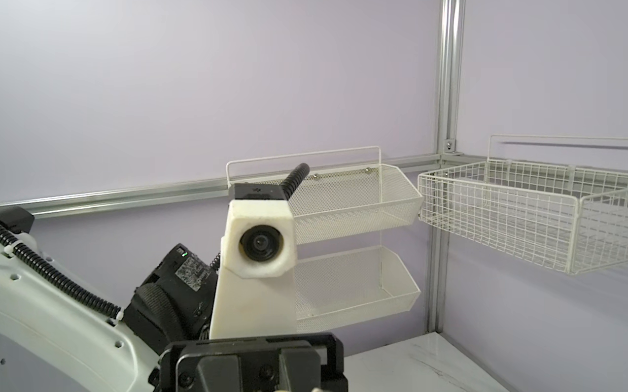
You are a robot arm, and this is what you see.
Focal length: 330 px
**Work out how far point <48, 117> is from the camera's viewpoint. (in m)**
0.513 metres

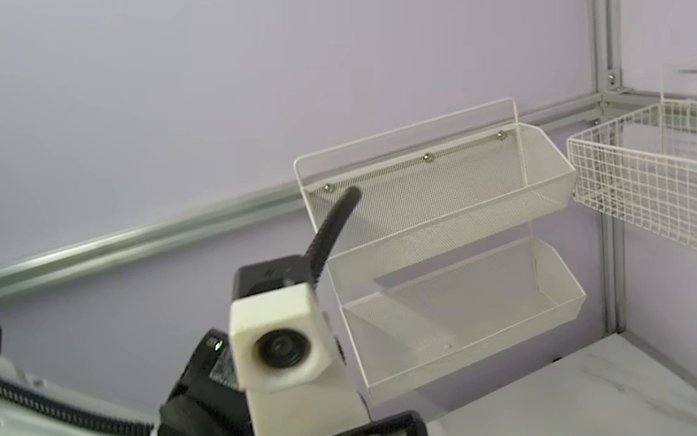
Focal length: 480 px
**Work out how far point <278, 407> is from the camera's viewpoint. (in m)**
0.212 metres

